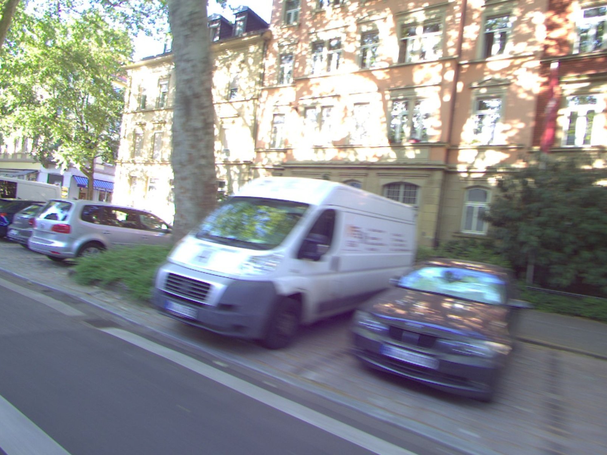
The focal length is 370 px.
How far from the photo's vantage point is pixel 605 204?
9.59 m

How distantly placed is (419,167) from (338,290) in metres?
11.4

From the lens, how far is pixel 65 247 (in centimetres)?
913

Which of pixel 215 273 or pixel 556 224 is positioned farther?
pixel 556 224

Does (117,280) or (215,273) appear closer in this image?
(215,273)

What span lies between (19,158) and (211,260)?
155 ft

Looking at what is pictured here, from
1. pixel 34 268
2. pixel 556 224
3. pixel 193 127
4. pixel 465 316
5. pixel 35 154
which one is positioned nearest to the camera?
pixel 465 316

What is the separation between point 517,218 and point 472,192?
15.8 ft

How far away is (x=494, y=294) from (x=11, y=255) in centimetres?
1202

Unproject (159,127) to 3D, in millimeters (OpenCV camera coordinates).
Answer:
(-10383, -6941, 28176)

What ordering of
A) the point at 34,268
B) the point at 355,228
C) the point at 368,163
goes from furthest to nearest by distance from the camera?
the point at 368,163 > the point at 34,268 > the point at 355,228

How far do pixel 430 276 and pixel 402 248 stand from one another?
2.72 m

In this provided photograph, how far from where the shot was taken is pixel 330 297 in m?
5.77

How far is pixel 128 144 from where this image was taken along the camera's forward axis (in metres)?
30.4

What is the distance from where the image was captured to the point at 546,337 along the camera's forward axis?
23.9 ft

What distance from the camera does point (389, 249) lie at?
7630mm

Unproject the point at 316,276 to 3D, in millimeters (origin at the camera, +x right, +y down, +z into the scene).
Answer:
(192, 690, 5406)

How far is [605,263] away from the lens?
9842 mm

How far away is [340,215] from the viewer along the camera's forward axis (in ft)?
19.3

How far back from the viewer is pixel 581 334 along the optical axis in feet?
25.7

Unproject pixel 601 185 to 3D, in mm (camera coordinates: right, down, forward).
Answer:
(8400, -1141, 10051)

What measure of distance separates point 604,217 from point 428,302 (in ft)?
26.9

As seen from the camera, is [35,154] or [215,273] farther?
[35,154]
